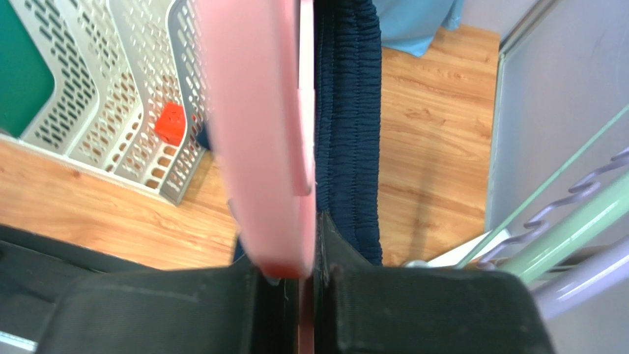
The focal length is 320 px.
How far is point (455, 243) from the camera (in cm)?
58.3
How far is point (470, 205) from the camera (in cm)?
60.8
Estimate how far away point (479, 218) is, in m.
0.602
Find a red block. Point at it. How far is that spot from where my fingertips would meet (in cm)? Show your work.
Where the fingertips would meet: pixel (309, 212), depth ≈ 14.9 cm
Red block: pixel (171, 121), depth ≈ 55.4 cm
Ahead = object depth − fingertip depth = 55.4 − 14.9 = 40.5 cm
Right of the fingertips ≈ -24.3 cm
Down from the fingertips ≈ -11.3 cm
Straight-line distance = √(ahead² + right² + down²) = √(40.5² + (-24.3)² + (-11.3)²) = 48.6 cm
